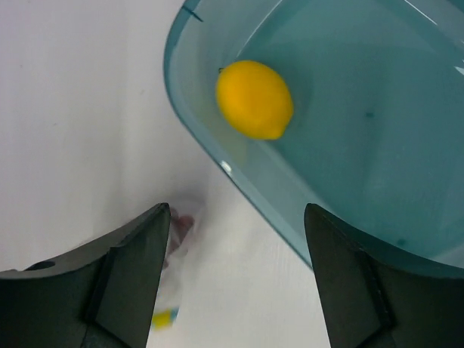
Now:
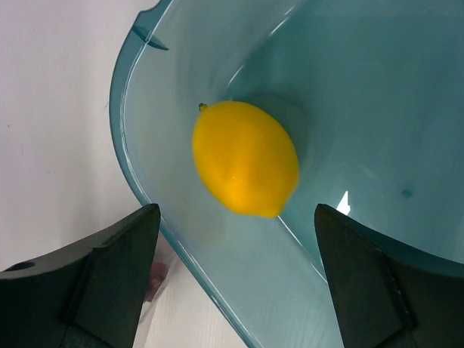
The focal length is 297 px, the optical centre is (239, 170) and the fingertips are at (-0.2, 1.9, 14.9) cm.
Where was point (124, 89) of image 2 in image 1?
[176, 45]
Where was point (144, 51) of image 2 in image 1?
[190, 20]
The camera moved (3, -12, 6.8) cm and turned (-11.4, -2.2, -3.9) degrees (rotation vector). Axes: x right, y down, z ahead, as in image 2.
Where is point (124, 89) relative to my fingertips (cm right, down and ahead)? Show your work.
Same point in image 1: (176, 45)
Lens distortion: small
Without the rotation = (176, 45) rotated by (11.4, 2.2, 3.9) degrees = (193, -35)
Shift in y = -35 - 89 = -124 px
Pixels from centre = -35 - 170 = -205 px
Depth = (focal length * move down - pixels from centre * move ahead) / shift = (297 * (-12) - (-205) * 6.8) / (-124) = (-3564 - (-1394)) / (-124) = -2170 / (-124) = 17.5 cm
Right of the camera = (x - centre x) * depth / focal length = (124 - 239) * 17.5 / 297 = -6.8 cm
Down from the camera = (y - centre y) * depth / focal length = (89 - 170) * 17.5 / 297 = -4.8 cm
From the fingertips = (right, down, depth) - fingertips = (-6.8, -4.8, 17.5) - (-0.2, 1.9, 14.9) = (-6.6, -6.7, 2.6) cm
Between the fingers? no
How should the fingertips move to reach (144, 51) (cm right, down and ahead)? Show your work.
Same point in image 1: (190, 20)
Lens distortion: small
Without the rotation = (190, 20) rotated by (11.4, 2.2, 3.9) degrees = (210, -66)
Shift in y = -66 - 51 = -117 px
Pixels from centre = -66 - 170 = -236 px
Depth = (focal length * move down - pixels from centre * move ahead) / shift = (297 * (-12) - (-236) * 6.8) / (-117) = (-3564 - (-1604.8)) / (-117) = -1959.2 / (-117) = 16.7 cm
Right of the camera = (x - centre x) * depth / focal length = (144 - 239) * 16.7 / 297 = -5.3 cm
Down from the camera = (y - centre y) * depth / focal length = (51 - 170) * 16.7 / 297 = -6.7 cm
From the fingertips = (right, down, depth) - fingertips = (-5.3, -6.7, 16.7) - (-0.2, 1.9, 14.9) = (-5.1, -8.6, 1.8) cm
Between the fingers? no
